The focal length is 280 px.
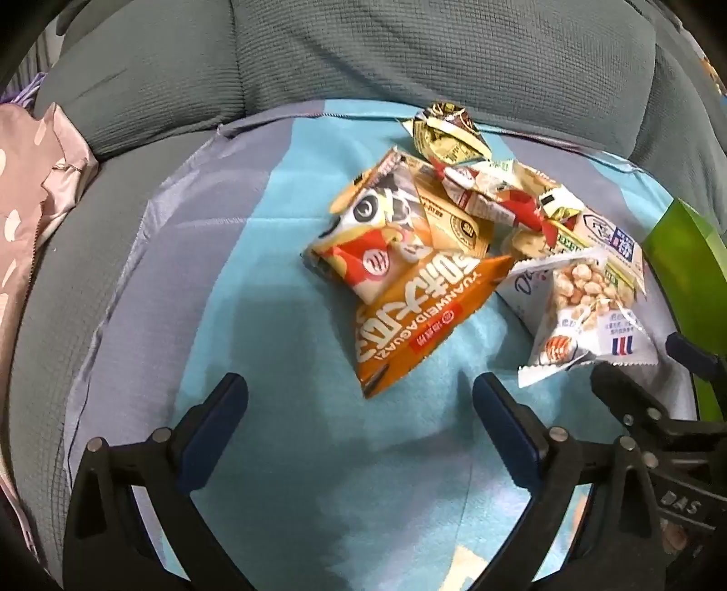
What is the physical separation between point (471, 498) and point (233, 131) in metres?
0.408

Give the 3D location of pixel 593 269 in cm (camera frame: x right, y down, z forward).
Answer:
(10.1, -1.2, 9.2)

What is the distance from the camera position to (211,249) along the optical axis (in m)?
0.161

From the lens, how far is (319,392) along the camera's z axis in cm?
11.2

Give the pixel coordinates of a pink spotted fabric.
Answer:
(32, 182)

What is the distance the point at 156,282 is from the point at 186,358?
7.1cm

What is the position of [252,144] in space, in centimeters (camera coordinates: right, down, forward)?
(-11.9, -16.3, 25.0)

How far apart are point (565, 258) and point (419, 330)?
75 millimetres

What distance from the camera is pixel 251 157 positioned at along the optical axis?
22.9cm

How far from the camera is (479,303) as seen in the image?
0.310ft

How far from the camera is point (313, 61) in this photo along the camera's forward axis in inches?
9.33

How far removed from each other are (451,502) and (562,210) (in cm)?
17.8

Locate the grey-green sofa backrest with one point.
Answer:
(364, 55)

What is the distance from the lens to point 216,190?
0.200 metres

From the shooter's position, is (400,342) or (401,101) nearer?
(400,342)

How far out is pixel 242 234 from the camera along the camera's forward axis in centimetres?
16.7

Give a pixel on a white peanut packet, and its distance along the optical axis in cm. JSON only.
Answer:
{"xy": [586, 309], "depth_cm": 8.8}

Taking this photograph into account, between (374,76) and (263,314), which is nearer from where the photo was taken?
(263,314)

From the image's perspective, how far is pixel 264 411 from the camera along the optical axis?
0.349 feet

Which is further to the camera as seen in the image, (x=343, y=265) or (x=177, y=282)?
(x=177, y=282)

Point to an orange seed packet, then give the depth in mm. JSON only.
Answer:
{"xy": [418, 314], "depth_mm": 95}
